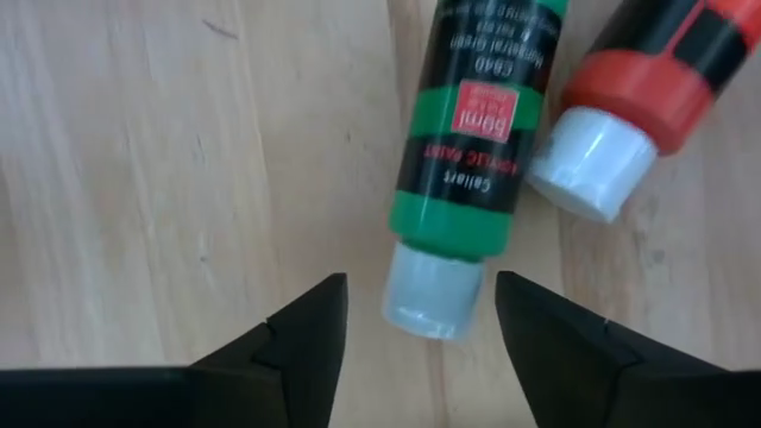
Prompt: Suppose the camera faces due south. Is the green paint bottle at (470, 167) on the west or east side of the red bottle at (648, 77)?
Response: east

Prompt: If fog creeps into the image from the bottom edge, which of the green paint bottle at (470, 167) or the red bottle at (648, 77) is swallowed first?
Response: the green paint bottle

Prompt: On the horizontal interval spanning the centers of the green paint bottle at (470, 167) and the red bottle at (648, 77), which end, right or left, is the red bottle at (648, 77) at?
Response: right

